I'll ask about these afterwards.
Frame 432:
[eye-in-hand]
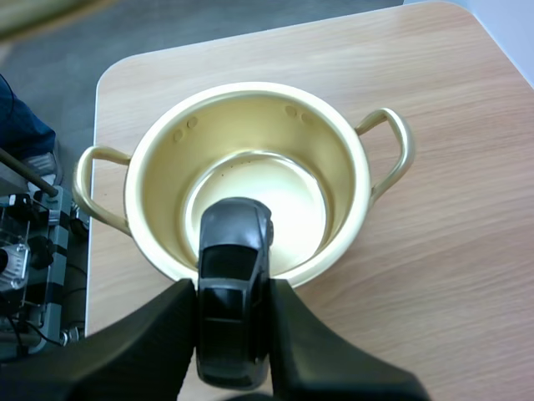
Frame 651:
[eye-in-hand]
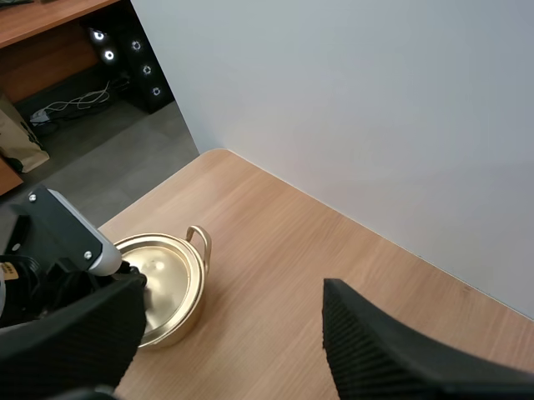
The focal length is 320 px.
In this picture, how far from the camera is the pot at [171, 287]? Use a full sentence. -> Measured from the camera, the pot at [171, 287] is 42.9 cm away.
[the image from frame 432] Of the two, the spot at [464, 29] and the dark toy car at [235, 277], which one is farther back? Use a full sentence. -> Of the spot at [464, 29] and the dark toy car at [235, 277], the more distant from the viewpoint is the spot at [464, 29].
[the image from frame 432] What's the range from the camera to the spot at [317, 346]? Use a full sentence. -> From where the picture was taken, the spot at [317, 346] is about 6.6 cm away.
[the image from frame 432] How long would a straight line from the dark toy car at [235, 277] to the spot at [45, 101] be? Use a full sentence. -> Taking depth into account, the dark toy car at [235, 277] and the spot at [45, 101] are 174.3 cm apart.
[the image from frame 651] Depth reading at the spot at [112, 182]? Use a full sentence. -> The camera sees the spot at [112, 182] at a depth of 194.6 cm.
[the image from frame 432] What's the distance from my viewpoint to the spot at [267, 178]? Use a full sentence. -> The spot at [267, 178] lies at roughly 29.5 cm from the camera.
